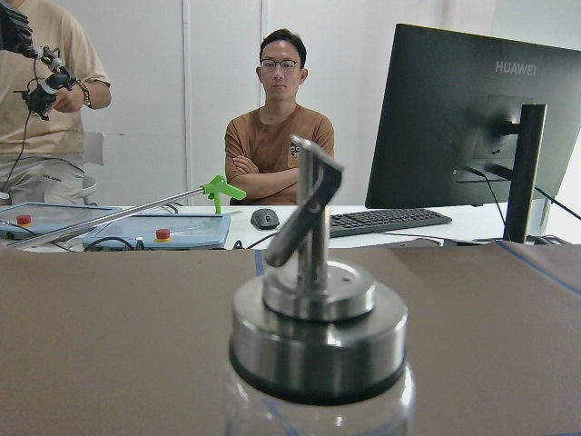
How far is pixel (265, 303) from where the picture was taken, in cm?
~11.2 cm
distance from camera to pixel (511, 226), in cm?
~79.6 cm
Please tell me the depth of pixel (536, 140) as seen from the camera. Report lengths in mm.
~748 mm
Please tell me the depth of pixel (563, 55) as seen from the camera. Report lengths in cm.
~82.7 cm
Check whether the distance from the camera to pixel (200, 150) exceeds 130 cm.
yes
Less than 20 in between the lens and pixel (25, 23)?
no
